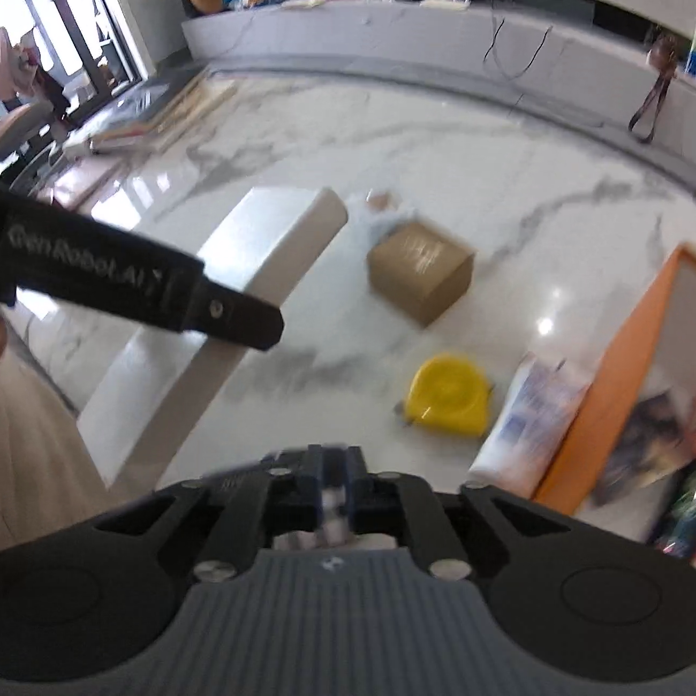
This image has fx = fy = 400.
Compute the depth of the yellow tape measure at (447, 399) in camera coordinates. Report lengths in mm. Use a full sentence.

Seen from the camera, the yellow tape measure at (447, 399) lies at a depth of 248 millimetres.

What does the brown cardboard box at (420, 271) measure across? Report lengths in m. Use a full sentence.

The width across the brown cardboard box at (420, 271) works out to 0.075 metres.

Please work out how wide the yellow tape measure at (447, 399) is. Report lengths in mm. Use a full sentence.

The true width of the yellow tape measure at (447, 399) is 55 millimetres.

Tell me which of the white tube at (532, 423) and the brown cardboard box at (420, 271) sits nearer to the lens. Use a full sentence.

The nearer to the camera, of the white tube at (532, 423) and the brown cardboard box at (420, 271), is the white tube.

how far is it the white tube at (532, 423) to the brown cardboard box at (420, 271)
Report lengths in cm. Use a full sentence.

Taking depth into account, the white tube at (532, 423) and the brown cardboard box at (420, 271) are 12.7 centimetres apart.

